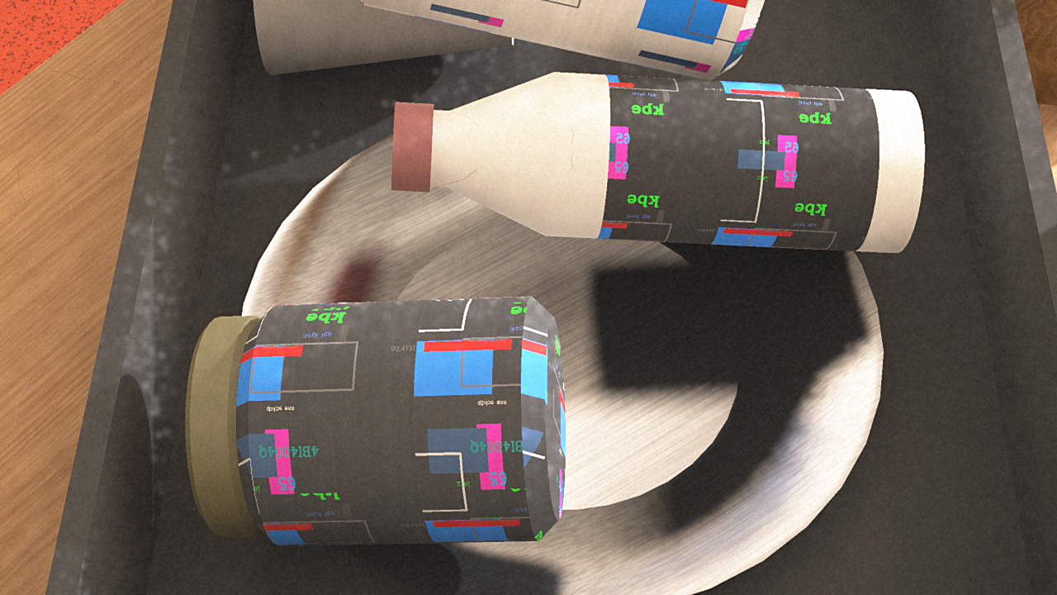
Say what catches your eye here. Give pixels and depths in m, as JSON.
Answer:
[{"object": "jar", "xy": [380, 423], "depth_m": 0.488}]

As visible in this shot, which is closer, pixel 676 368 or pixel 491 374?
pixel 491 374

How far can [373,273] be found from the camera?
2.051 ft

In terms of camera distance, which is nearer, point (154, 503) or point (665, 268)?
point (154, 503)

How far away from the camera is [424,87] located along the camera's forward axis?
2.277 feet

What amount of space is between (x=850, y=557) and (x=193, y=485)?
0.695 ft

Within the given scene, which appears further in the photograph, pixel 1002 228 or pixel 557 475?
pixel 1002 228

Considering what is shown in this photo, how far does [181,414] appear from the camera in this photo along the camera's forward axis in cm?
59.8

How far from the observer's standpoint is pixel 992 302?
0.610 metres

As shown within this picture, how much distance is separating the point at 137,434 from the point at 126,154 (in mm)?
171

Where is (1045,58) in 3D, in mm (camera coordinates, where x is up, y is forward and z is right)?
(92, 671, 200)

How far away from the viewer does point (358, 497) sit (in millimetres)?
494

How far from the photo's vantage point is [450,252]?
2.087 feet

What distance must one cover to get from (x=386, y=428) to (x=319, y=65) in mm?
226

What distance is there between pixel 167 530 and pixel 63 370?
0.081m

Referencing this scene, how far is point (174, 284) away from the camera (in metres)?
0.591

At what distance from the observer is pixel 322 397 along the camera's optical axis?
491 mm

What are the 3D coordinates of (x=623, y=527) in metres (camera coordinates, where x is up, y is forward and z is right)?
(-0.074, 0.559, 0.030)
